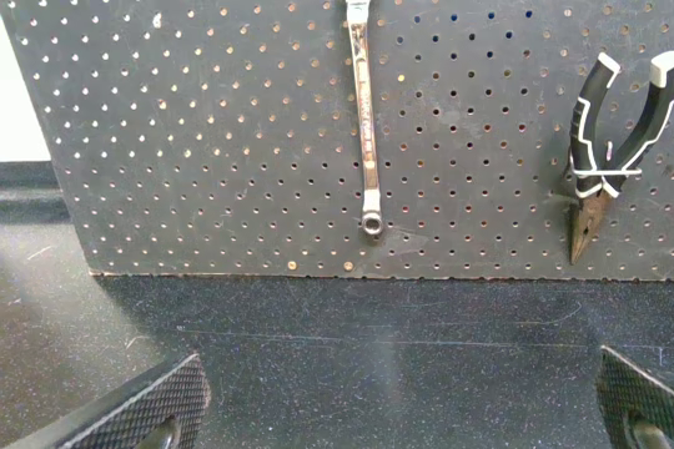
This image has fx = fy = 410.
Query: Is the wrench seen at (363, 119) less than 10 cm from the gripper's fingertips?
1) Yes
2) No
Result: 2
